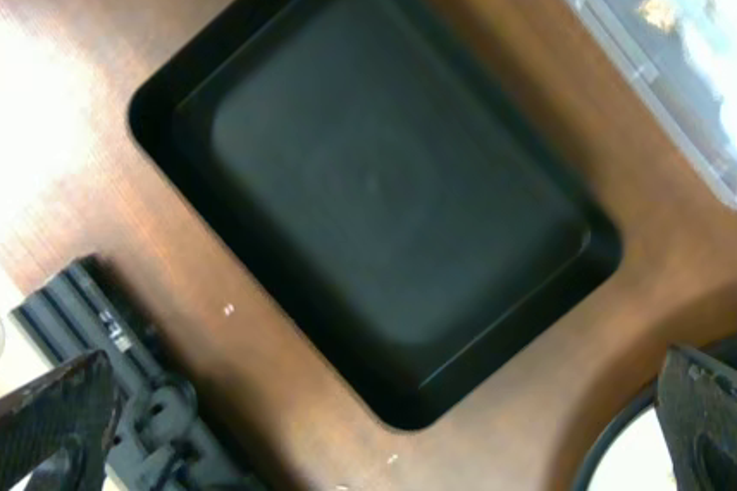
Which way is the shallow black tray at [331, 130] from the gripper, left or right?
left
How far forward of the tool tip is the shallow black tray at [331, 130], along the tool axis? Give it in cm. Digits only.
27.7
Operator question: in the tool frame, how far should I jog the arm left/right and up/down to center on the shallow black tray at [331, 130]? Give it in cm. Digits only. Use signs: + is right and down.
(-4.1, 6.0)
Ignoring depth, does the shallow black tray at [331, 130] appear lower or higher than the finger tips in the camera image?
higher
